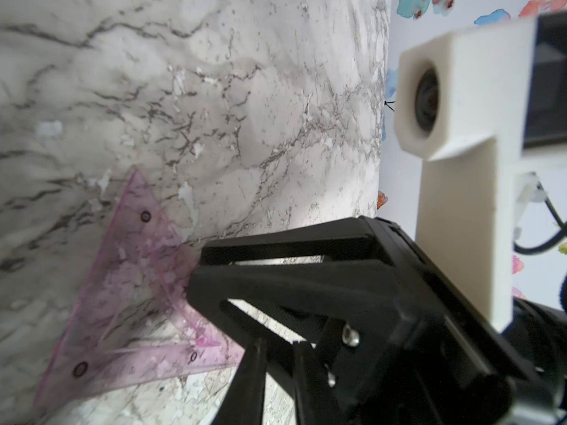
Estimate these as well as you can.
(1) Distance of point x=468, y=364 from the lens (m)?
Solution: 0.068 meters
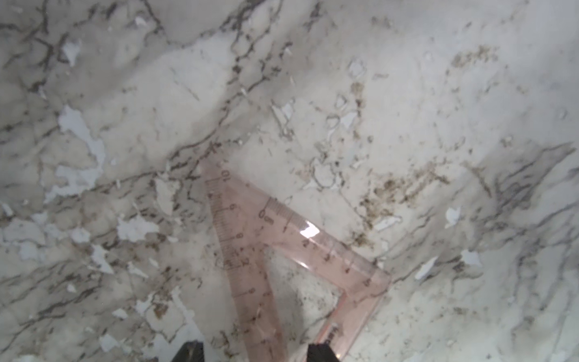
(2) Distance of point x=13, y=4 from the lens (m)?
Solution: 0.074 meters
